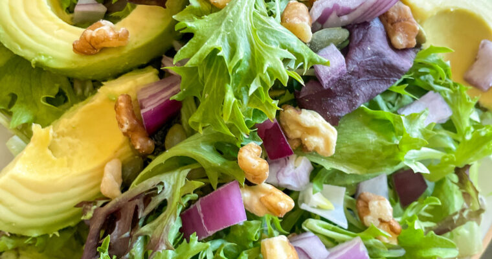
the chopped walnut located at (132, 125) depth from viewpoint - 25 centimetres.
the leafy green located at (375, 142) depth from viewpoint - 25 centimetres.
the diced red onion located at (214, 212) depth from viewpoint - 23 centimetres.
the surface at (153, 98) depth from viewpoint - 25 centimetres.
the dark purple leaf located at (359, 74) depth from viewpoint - 25 centimetres.
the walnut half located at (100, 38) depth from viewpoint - 24 centimetres.
